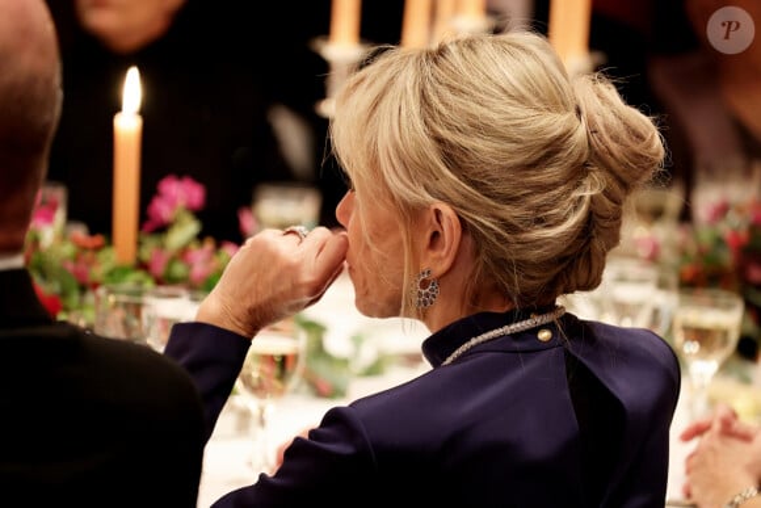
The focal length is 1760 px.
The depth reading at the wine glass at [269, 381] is 1.60 metres.
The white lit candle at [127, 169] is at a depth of 1.76 metres.
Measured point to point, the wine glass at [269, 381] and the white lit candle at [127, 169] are 0.30 metres apart.
